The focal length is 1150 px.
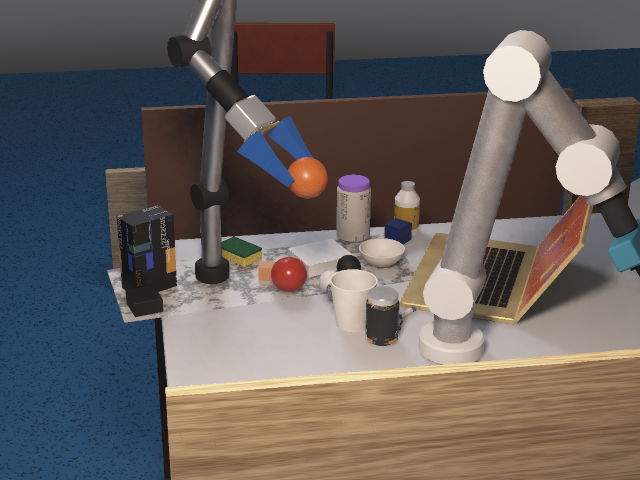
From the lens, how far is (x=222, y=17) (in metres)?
2.085

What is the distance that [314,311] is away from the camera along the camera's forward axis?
228.0 cm

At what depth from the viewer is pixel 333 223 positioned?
3015 millimetres

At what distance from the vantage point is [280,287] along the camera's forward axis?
232.8 centimetres

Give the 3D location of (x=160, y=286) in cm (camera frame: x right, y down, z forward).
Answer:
(-32.6, 9.5, 234.5)

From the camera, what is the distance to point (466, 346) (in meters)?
2.094

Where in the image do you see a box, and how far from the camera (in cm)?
(319, 256), 243.8 cm

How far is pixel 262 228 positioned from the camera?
298.7 centimetres

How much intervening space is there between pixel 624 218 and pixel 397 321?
470 millimetres

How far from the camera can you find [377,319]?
2132 mm

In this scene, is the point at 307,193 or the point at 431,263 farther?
the point at 431,263

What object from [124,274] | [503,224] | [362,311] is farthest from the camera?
[503,224]

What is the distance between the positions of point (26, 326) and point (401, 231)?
1.972 m

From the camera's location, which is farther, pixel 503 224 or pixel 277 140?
pixel 503 224

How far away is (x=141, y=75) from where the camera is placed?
670.0 cm

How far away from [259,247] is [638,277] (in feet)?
2.651

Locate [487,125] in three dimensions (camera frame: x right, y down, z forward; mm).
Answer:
(279, -191, 1911)

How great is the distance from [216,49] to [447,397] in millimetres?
929
